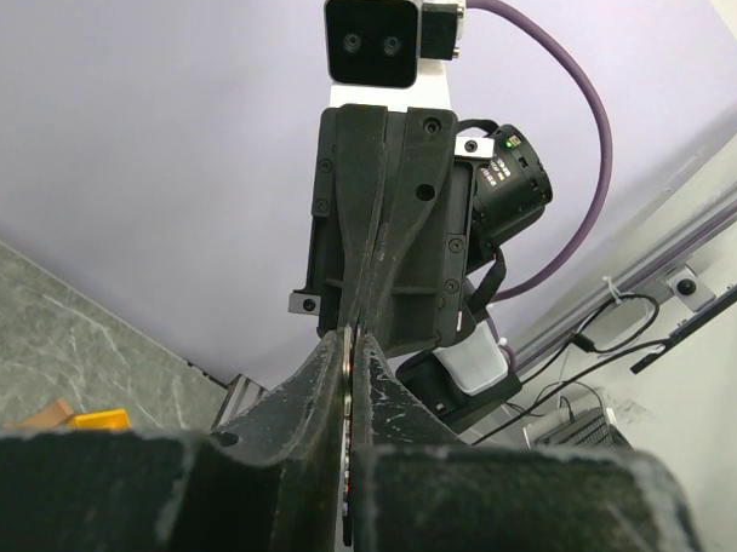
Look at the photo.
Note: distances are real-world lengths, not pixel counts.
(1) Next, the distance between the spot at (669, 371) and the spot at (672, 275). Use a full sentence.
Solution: The 3D distance between the spot at (669, 371) and the spot at (672, 275) comes to 15.8in.
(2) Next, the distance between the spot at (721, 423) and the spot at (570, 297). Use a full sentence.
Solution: The 3D distance between the spot at (721, 423) and the spot at (570, 297) comes to 22.1in.
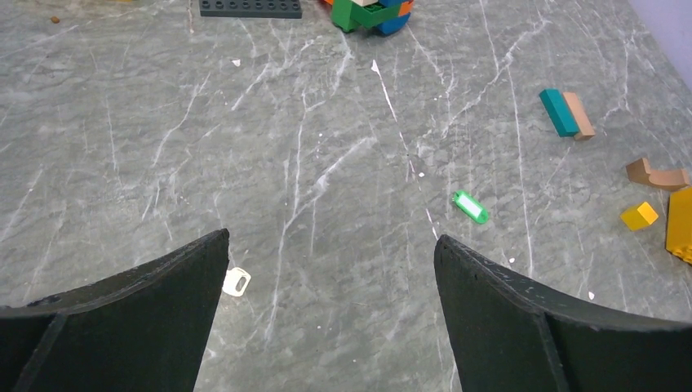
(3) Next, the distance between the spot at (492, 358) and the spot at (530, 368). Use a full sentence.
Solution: The 3D distance between the spot at (492, 358) and the spot at (530, 368) comes to 0.8in.
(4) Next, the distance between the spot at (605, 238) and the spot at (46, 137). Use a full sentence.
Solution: The 3D distance between the spot at (605, 238) and the spot at (46, 137) comes to 25.4in.
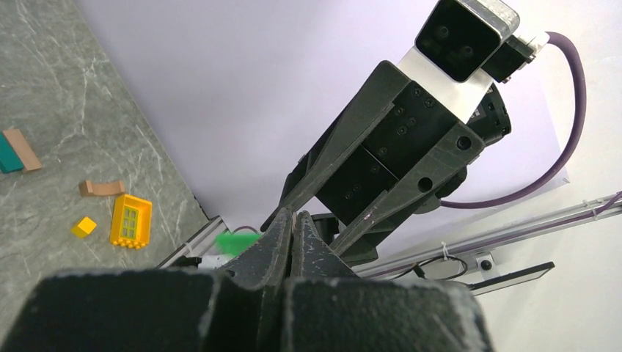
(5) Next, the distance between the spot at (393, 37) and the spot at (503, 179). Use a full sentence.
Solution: The 3D distance between the spot at (393, 37) and the spot at (503, 179) comes to 17.2in.
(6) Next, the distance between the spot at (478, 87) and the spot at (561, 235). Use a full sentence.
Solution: The 3D distance between the spot at (478, 87) and the spot at (561, 235) comes to 35.0in.
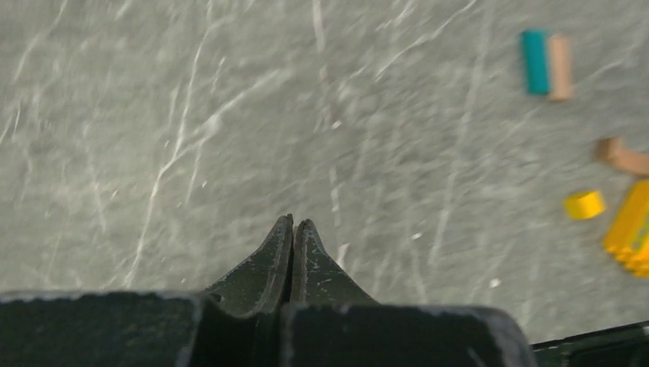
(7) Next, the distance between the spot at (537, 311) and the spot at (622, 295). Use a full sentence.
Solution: The 3D distance between the spot at (537, 311) and the spot at (622, 295) comes to 5.0in.
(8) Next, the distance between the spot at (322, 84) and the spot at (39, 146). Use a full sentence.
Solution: The 3D distance between the spot at (322, 84) and the spot at (39, 146) comes to 10.4in.
